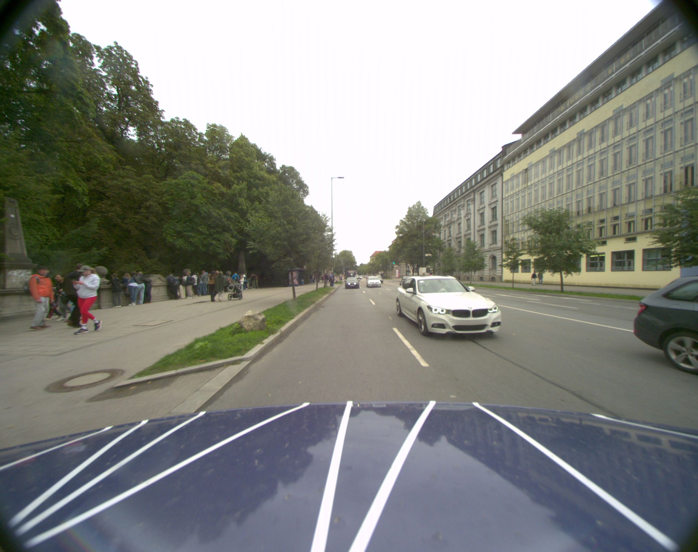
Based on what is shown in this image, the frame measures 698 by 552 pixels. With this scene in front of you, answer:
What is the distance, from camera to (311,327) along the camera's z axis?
8198mm

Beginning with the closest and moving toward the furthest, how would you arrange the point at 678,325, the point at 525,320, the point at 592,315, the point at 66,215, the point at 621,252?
the point at 678,325
the point at 592,315
the point at 525,320
the point at 66,215
the point at 621,252

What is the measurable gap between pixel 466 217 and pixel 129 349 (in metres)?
59.4

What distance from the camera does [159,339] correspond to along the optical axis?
6.30 meters

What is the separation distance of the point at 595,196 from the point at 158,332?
37305mm

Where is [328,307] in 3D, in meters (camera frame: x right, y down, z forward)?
(-1.16, 1.54, 13.16)

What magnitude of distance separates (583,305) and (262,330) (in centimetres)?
713

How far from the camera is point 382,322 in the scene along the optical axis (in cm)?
846

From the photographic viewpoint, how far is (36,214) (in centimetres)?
938

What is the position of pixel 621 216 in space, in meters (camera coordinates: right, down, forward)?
(25.44, -5.86, 22.97)

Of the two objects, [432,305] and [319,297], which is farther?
[319,297]

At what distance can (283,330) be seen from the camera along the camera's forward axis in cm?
711

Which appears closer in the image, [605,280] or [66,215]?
[66,215]

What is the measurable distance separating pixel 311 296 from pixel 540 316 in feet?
41.8

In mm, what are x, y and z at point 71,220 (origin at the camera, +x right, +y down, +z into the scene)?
(-27109, -5634, 23805)

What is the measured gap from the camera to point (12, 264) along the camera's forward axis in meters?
7.89

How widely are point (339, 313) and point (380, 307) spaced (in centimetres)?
244

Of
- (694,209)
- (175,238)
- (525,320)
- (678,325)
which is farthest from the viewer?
(175,238)

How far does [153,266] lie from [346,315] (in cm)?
1987

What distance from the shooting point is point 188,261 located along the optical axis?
78.5ft

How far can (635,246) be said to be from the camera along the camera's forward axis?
71.9ft

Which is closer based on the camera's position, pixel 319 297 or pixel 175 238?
pixel 319 297

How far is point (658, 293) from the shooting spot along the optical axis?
491cm
